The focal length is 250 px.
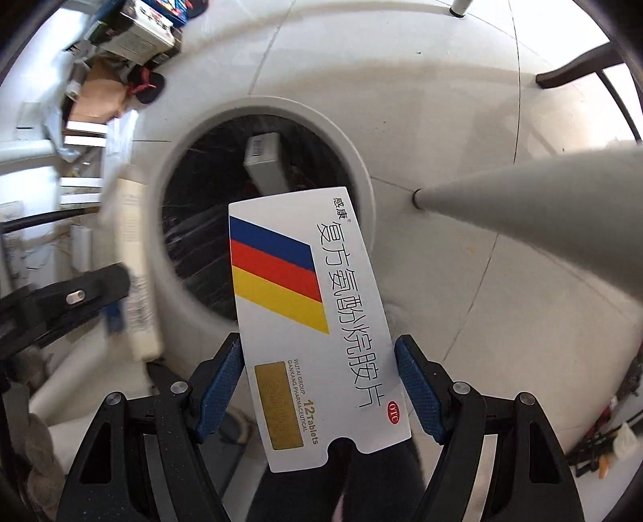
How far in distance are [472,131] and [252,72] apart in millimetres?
488

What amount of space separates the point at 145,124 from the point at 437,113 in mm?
717

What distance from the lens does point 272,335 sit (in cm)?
11.1

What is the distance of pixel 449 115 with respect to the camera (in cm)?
37.4

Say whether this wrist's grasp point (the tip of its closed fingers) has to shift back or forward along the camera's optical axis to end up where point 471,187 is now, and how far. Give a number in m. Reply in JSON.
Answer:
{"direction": "forward", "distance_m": 0.068}

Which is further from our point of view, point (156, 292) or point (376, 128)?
point (156, 292)

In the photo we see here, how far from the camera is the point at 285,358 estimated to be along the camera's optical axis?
0.107m

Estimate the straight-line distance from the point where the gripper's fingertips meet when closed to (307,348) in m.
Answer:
0.021

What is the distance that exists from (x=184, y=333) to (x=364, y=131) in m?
0.653

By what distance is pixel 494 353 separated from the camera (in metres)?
0.484

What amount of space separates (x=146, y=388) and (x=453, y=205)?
72.5 centimetres

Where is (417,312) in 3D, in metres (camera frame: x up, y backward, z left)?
(-0.084, -0.489, -0.207)

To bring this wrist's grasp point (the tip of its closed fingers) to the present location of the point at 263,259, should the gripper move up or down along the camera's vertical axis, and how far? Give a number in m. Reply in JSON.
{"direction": "up", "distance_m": 0.043}

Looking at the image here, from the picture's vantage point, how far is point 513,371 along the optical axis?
488mm

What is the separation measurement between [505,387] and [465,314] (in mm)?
319

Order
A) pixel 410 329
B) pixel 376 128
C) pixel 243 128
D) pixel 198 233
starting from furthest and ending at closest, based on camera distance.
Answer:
pixel 410 329 > pixel 376 128 > pixel 198 233 > pixel 243 128

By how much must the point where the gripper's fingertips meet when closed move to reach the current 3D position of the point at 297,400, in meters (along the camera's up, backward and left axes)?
(-0.021, 0.028, 0.011)

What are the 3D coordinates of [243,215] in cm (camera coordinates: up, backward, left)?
(3.2, -13.0, 4.1)

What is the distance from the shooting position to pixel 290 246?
125mm

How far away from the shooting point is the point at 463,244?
43.9 centimetres

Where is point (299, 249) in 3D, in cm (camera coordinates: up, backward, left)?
(1.2, -12.5, 1.0)

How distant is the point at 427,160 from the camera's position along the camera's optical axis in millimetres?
409

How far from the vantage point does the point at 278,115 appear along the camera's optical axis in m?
0.197

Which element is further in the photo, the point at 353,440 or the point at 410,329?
the point at 410,329

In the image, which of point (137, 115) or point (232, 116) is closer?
point (232, 116)

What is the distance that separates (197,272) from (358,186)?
0.220m

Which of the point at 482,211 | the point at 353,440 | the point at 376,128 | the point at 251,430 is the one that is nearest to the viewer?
the point at 353,440
